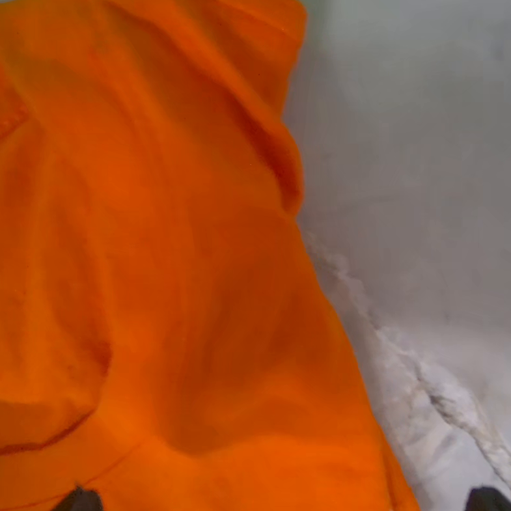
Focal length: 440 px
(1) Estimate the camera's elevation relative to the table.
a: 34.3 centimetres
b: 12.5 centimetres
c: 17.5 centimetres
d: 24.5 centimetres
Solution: b
